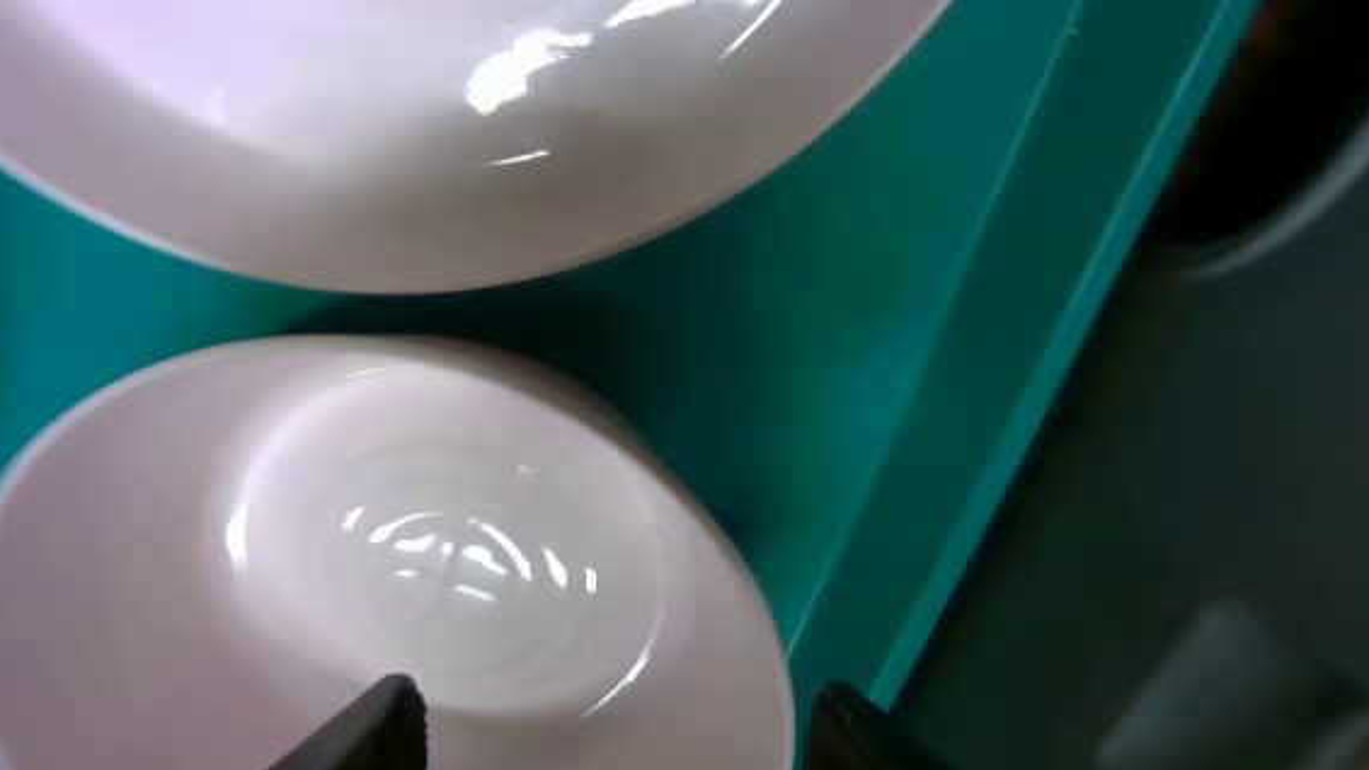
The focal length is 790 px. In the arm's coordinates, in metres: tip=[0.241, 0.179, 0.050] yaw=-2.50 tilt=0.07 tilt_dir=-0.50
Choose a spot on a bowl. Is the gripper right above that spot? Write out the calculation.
Bowl: at (318, 512)
Where the gripper would land: (618, 547)
Gap right in the picture ≈ -0.052 m
Gap up in the picture ≈ 0.005 m
Picture right, in the arm's axes = (cos(yaw), sin(yaw)) = (cos(-2.50), sin(-2.50)) = (-0.801, -0.598)
Picture up, in the arm's axes = (-sin(yaw), cos(yaw)) = (0.598, -0.801)
Move = gap right × picture right + gap up × picture up = -0.052 × (-0.801, -0.598) + 0.005 × (0.598, -0.801) = (0.045, 0.027) m
Target = tip + move = (0.241, 0.179) + (0.045, 0.027) = (0.286, 0.206) m
Length of the move = √(0.045² + 0.027²) = 0.052 m
Lined up (within 0.02 m)? 0.052 ≥ 0.02, so no
